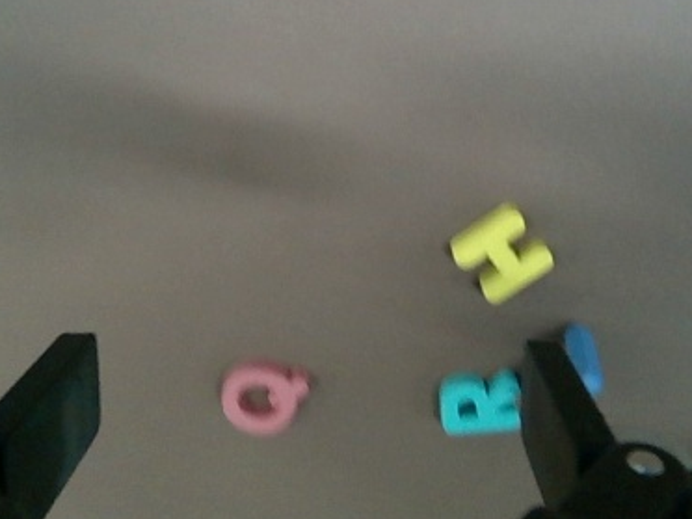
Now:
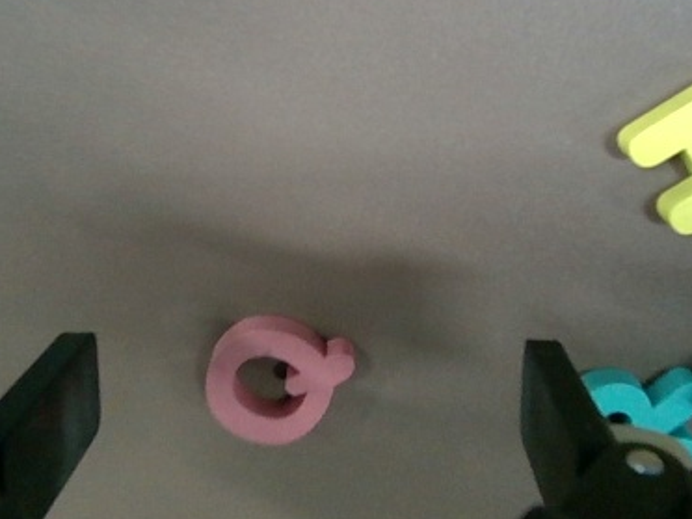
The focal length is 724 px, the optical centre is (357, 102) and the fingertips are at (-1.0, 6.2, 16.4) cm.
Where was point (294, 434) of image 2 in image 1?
[276, 428]
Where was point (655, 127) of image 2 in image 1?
[468, 240]
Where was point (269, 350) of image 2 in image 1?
[257, 378]
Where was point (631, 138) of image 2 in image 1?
[454, 246]
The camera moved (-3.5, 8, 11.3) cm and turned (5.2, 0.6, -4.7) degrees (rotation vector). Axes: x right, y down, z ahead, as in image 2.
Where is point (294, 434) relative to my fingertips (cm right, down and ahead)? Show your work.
In image 1: (276, 428)
Lens distortion: small
Without the rotation = (276, 428) rotated by (-5.2, -0.6, 4.7) degrees = (234, 503)
Disparity in y = 503 - 434 = 69 px
Pixels from centre = 503 - 102 = 401 px
Depth = (focal length * move down - pixels from centre * move ahead) / disparity = (724 * 8 - 401 * 11.3) / 69 = (5792 - 4531.3) / 69 = 1260.7 / 69 = 18.3 cm
Right of the camera = (x - centre x) * depth / focal length = (294 - 357) * 18.3 / 724 = -1.6 cm
Down from the camera = (y - centre y) * depth / focal length = (434 - 102) * 18.3 / 724 = 8.4 cm
From the fingertips = (right, down, depth) - fingertips = (-1.6, 8.4, 18.3) - (-1.0, 6.2, 16.4) = (-0.6, 2.2, 1.9) cm
Between the fingers? no
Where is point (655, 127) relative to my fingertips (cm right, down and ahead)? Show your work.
In image 1: (468, 240)
Lens distortion: small
Without the rotation = (468, 240) rotated by (-5.2, -0.6, 4.7) degrees = (448, 318)
Disparity in x = 448 - 655 = -207 px
Pixels from centre = 448 - 357 = 91 px
Depth = (focal length * move right - pixels from centre * move ahead) / disparity = (724 * (-3.5) - 91 * 11.3) / (-207) = (-2534 - 1028.3) / (-207) = -3562.3 / (-207) = 17.2 cm
Right of the camera = (x - centre x) * depth / focal length = (655 - 357) * 17.2 / 724 = 7.1 cm
Down from the camera = (y - centre y) * depth / focal length = (127 - 102) * 17.2 / 724 = 0.6 cm
From the fingertips = (right, down, depth) - fingertips = (7.1, 0.6, 17.2) - (-1.0, 6.2, 16.4) = (8.1, -5.6, 0.8) cm
Between the fingers? no
